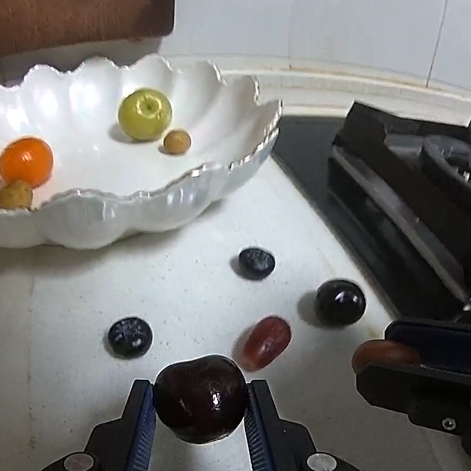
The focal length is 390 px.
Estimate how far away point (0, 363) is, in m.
0.18
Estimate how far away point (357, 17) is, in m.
0.37
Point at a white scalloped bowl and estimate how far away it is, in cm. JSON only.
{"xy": [103, 224], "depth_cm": 18.6}
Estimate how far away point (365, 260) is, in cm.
24.2
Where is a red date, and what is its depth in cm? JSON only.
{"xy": [267, 341], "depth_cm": 18.4}
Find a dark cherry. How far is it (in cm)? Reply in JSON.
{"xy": [201, 398], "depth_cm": 10.6}
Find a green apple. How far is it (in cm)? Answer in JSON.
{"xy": [144, 114], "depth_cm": 30.2}
